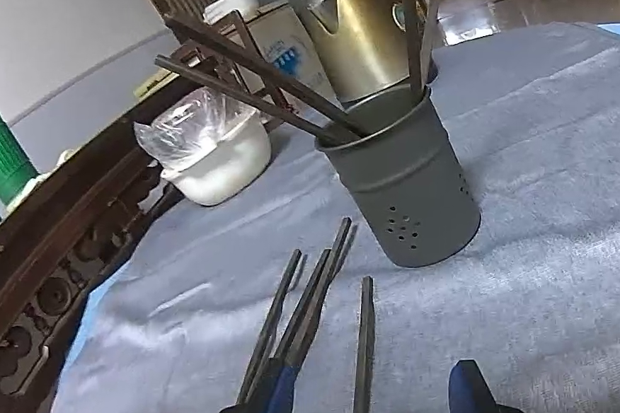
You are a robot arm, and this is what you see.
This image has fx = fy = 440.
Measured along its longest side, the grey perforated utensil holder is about 121 mm.
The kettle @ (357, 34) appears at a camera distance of 524 mm.
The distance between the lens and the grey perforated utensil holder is 245 mm.
